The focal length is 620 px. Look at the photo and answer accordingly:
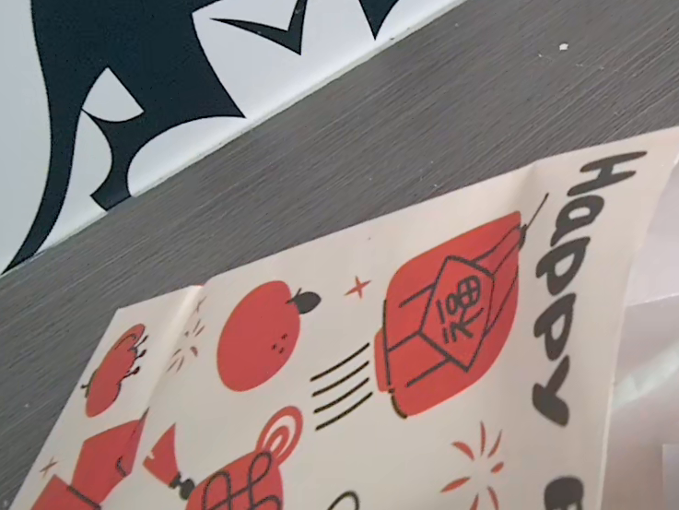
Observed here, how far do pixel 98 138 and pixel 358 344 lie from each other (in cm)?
39.0

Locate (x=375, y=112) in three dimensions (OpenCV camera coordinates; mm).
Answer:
(30, -102, 494)

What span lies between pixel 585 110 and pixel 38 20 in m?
0.350

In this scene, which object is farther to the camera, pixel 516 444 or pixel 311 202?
pixel 311 202

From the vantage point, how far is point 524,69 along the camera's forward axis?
0.463 m

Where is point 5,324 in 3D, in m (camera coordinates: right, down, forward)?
(-0.197, 0.043, 0.498)

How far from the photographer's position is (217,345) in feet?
0.870

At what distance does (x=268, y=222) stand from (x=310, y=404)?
10.92 inches

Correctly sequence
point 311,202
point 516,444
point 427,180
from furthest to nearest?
1. point 311,202
2. point 427,180
3. point 516,444

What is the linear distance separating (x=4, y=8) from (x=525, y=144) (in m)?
0.322

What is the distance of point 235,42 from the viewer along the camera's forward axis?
52.8cm

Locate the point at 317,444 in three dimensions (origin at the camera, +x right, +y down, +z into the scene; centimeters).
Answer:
(-0.5, 5.0, 18.6)

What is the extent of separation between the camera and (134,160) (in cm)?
55.0

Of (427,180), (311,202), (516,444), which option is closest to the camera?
(516,444)

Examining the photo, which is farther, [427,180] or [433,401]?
[427,180]

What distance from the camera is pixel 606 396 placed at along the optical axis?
0.102 meters

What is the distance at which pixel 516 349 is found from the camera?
0.436ft

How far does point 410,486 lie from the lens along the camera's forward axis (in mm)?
146

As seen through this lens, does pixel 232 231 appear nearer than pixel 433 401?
No

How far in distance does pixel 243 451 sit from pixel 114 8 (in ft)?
1.174

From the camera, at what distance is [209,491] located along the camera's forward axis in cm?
22.2

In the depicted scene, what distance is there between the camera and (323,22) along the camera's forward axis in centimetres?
54.2

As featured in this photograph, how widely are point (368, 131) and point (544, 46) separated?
0.493 feet
